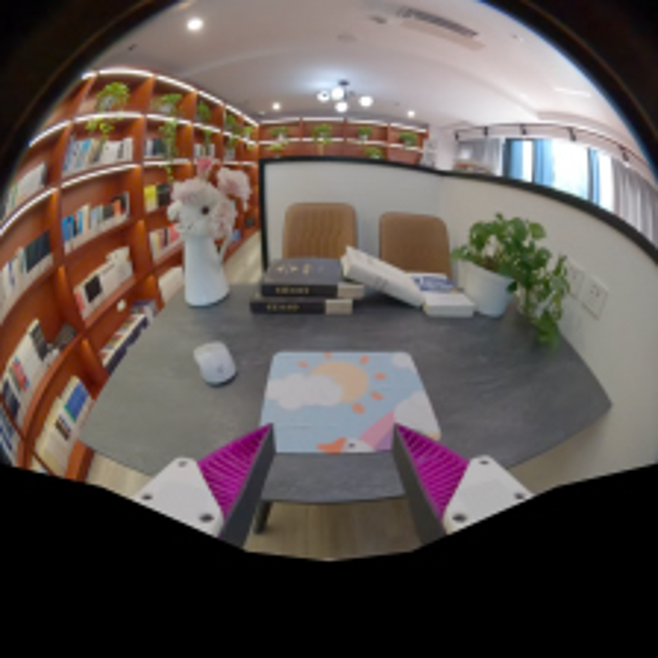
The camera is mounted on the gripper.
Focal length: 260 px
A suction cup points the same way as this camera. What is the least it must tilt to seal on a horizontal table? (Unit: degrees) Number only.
56
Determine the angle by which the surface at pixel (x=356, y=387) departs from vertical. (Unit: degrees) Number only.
89
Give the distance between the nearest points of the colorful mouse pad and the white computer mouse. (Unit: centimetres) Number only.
6.3
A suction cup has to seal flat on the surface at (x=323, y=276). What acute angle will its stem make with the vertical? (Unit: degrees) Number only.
3
